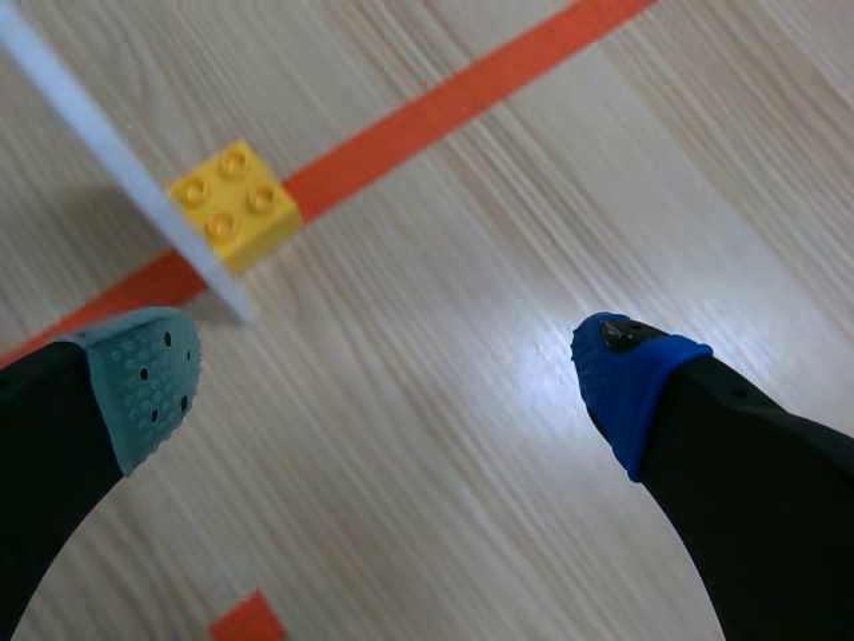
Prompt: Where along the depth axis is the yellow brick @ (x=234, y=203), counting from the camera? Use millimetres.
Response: 176 mm.

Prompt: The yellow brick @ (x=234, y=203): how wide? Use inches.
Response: 1.2 in.

